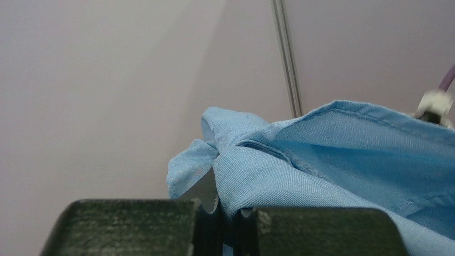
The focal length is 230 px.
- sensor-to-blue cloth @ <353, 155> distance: 15cm
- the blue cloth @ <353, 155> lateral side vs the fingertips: right
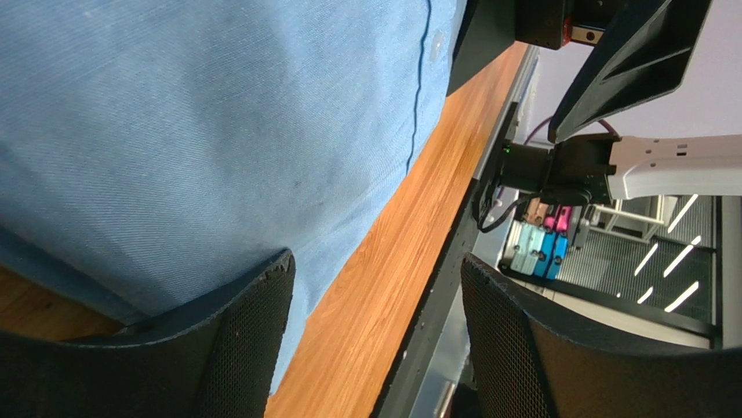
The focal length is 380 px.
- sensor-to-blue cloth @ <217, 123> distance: 10cm
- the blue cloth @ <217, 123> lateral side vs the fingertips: left
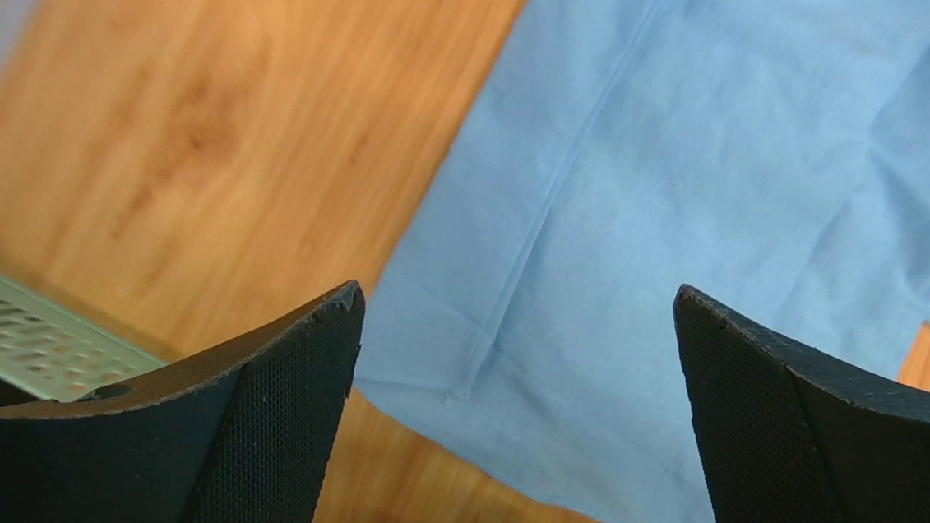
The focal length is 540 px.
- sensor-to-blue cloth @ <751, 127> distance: 37cm
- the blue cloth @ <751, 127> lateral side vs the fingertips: right
